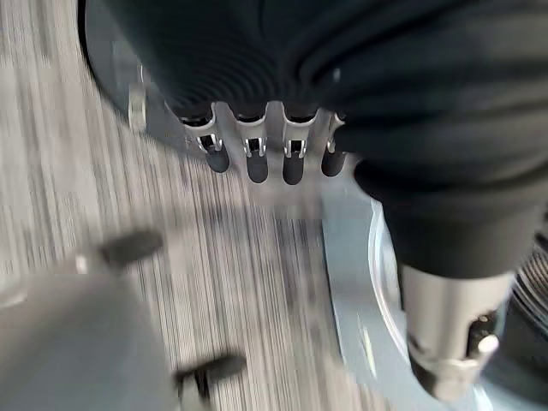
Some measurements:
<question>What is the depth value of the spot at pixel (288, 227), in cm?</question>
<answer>Depth: 67.4 centimetres.</answer>
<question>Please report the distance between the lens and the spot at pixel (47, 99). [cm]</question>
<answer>Roughly 52.4 centimetres from the viewpoint.</answer>
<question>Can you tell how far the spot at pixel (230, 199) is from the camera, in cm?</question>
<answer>Somewhere near 63.0 centimetres.</answer>
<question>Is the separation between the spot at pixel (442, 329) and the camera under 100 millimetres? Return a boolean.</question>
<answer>true</answer>
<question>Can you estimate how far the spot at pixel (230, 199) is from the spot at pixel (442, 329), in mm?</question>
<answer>Estimated: 584 millimetres.</answer>
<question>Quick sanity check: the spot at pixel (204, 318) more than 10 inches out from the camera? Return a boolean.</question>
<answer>true</answer>
